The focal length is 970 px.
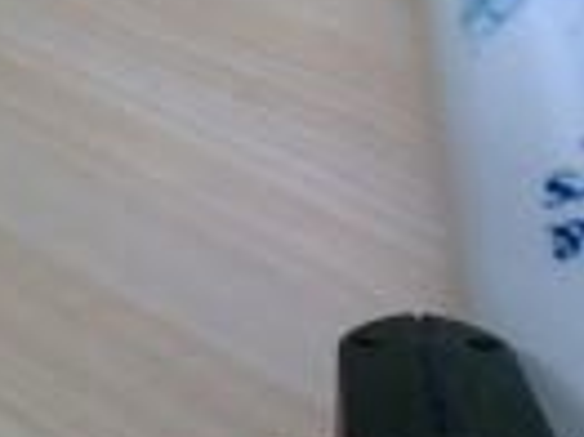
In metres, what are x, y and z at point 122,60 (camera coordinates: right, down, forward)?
(-0.029, -0.027, 0.174)

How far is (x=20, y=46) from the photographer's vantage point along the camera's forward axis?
0.18 metres

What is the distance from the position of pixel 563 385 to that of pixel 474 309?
0.03 metres

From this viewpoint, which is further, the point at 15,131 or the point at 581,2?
the point at 15,131

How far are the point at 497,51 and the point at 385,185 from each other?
0.095ft

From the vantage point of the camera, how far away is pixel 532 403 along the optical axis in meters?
0.08

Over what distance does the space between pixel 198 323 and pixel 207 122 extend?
0.121ft

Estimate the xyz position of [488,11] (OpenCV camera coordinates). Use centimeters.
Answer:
(2.7, -2.8, 13.7)

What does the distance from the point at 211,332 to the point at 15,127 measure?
55mm

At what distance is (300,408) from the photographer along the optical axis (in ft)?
0.45

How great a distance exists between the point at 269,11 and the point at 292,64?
0.043 ft

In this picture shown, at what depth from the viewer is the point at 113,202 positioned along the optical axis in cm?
15.9

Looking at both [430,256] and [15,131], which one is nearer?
[430,256]

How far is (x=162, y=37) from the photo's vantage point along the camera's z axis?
0.18 m

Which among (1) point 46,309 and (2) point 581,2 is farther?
(1) point 46,309

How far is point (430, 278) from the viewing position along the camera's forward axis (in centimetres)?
14.3

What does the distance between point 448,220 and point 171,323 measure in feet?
0.15

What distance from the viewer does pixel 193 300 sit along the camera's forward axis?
14.7cm

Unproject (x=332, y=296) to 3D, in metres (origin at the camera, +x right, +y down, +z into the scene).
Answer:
(0.006, 0.012, 0.144)

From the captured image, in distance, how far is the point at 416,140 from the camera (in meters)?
0.16

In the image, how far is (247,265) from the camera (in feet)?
0.49
